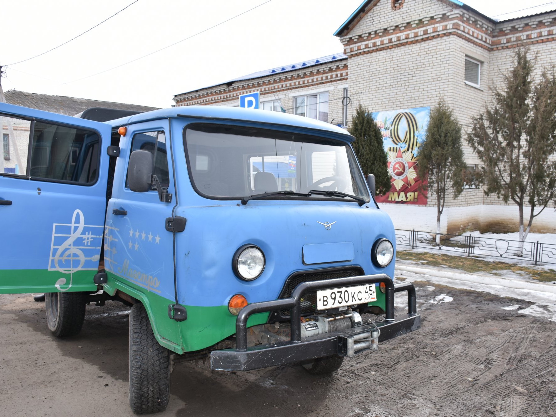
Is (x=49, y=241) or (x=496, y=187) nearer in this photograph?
(x=49, y=241)

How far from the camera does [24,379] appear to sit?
13.3ft

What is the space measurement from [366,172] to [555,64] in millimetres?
6138

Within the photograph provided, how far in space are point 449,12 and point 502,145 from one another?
4.75 meters

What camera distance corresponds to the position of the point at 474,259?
10460 mm

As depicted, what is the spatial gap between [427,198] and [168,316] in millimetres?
12086

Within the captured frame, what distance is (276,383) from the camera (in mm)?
4035

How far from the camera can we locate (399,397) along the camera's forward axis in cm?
375

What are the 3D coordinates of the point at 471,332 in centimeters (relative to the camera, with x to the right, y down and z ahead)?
(229, 147, 546)

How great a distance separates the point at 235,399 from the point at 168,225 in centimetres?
161

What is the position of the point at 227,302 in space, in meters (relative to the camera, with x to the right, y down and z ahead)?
(-0.32, 0.59, 2.91)

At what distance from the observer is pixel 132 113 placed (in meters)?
4.84

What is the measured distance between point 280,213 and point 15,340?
3718 mm

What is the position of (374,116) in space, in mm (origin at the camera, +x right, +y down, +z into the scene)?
(3196, -3058, 15322)

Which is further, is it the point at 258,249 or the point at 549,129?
the point at 549,129

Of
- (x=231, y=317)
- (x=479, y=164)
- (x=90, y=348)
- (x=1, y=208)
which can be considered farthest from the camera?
(x=479, y=164)

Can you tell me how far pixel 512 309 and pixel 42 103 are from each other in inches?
1250

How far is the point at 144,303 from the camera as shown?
3.34 metres

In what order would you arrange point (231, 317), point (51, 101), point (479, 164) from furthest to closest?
1. point (51, 101)
2. point (479, 164)
3. point (231, 317)

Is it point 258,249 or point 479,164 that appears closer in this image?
point 258,249

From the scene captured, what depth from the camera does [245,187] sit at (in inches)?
132

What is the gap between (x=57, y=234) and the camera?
13.1 ft

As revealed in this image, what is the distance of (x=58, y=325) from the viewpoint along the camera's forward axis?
5.01 meters
